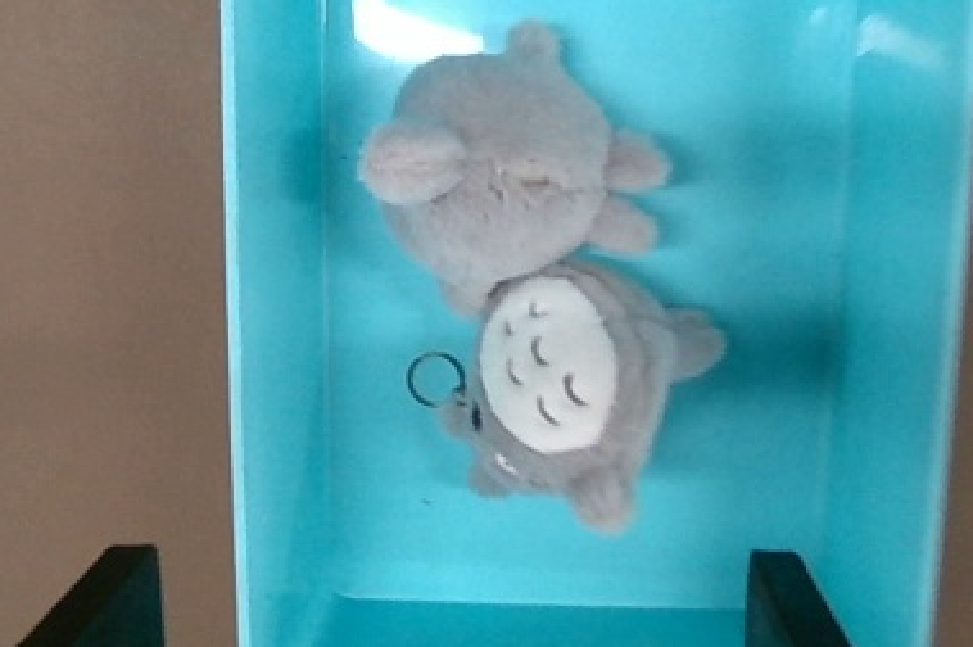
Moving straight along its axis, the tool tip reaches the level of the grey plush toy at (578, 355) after 0.200 m.
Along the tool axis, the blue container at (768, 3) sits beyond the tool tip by 0.258 m.
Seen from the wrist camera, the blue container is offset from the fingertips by 0.114 m to the right.
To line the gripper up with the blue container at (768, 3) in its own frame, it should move 0.114 m to the right and 0.134 m up.
